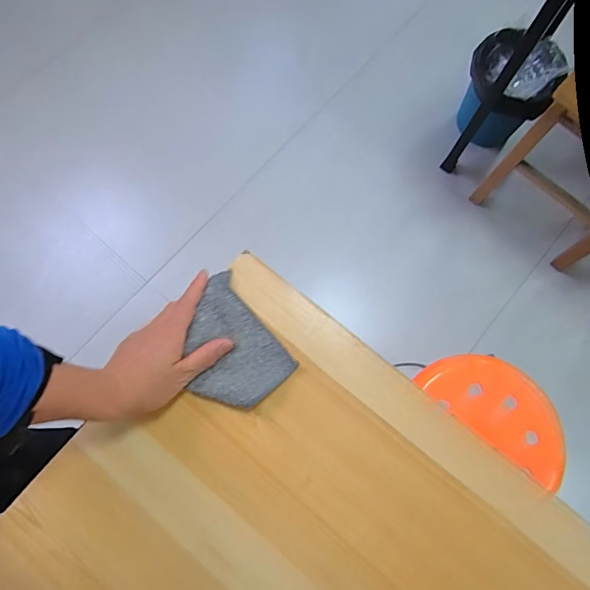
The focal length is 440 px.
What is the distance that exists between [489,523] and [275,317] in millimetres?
284

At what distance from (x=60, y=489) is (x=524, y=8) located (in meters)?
1.615

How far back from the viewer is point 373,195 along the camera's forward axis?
126.7cm

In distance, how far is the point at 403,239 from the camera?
4.106 feet

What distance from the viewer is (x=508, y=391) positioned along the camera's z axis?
2.390ft

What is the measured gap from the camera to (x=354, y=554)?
40.7cm

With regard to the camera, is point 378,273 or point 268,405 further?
point 378,273

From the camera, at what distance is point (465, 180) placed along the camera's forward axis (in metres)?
1.281

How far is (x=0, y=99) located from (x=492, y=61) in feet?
5.506

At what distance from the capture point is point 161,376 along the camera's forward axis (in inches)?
16.13

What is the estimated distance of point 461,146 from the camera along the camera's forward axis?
3.955ft

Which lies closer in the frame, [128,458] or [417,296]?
[128,458]

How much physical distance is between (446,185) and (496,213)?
0.534 feet

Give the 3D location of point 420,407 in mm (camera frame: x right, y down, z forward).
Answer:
(125, 113, 435)

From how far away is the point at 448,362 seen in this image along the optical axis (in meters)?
0.752

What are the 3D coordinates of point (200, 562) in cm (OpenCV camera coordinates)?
(-8.8, 24.9, 40.7)

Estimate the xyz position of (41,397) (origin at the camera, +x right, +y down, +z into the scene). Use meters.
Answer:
(-0.194, 0.079, 0.335)

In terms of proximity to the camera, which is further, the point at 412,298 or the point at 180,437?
the point at 412,298

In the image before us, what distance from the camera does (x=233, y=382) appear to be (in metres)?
0.436

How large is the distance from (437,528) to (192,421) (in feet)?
0.840

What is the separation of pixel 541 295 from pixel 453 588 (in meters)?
0.996
